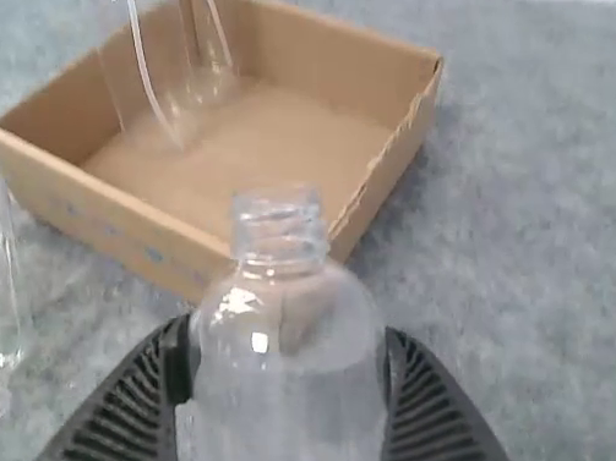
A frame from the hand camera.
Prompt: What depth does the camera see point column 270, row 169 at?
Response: about 307 millimetres

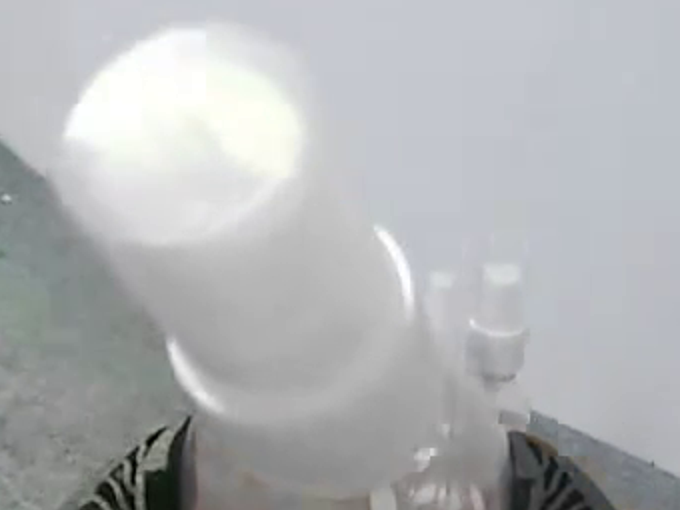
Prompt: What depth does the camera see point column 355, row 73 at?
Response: about 594 millimetres

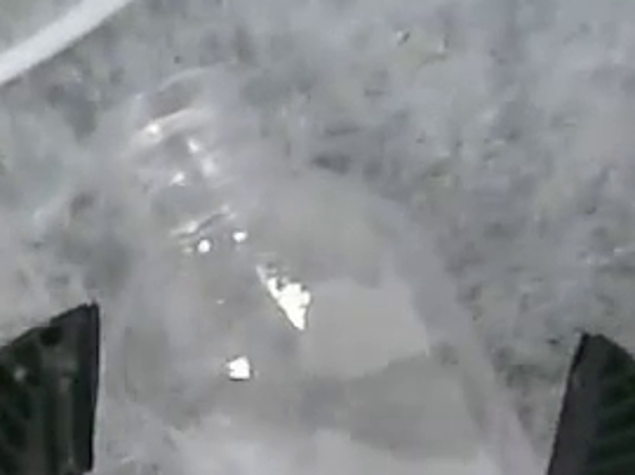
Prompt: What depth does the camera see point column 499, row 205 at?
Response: about 155 millimetres

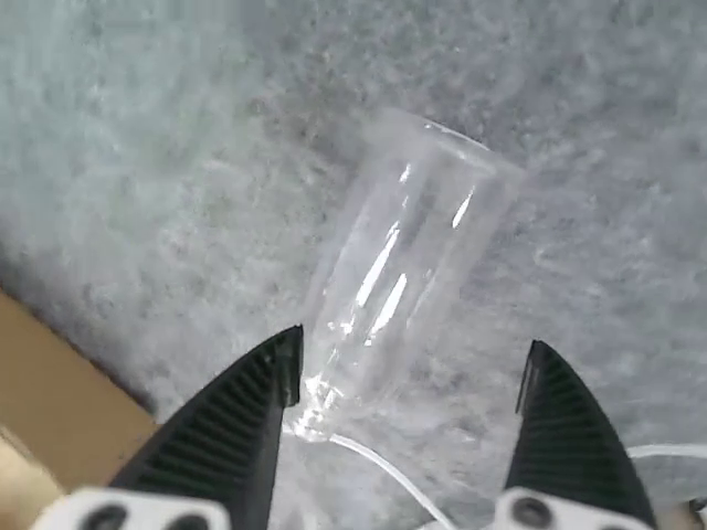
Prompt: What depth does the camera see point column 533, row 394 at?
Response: about 106 millimetres

